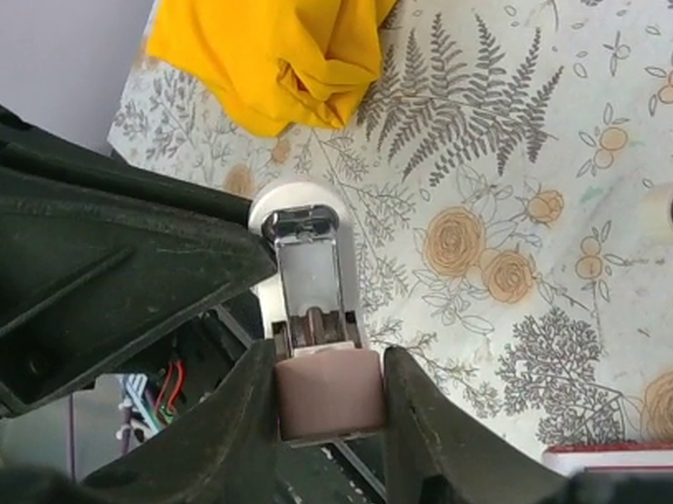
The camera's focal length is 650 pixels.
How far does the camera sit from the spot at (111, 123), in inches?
about 29.8 in
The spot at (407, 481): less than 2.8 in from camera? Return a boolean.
false
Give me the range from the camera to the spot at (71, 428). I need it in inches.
about 26.4 in
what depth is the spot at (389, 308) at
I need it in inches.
about 15.2 in
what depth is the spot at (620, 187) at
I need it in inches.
about 11.7 in
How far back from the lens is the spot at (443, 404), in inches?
about 4.1 in
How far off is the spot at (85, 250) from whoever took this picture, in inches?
about 6.5 in
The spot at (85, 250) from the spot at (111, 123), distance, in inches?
about 25.2 in
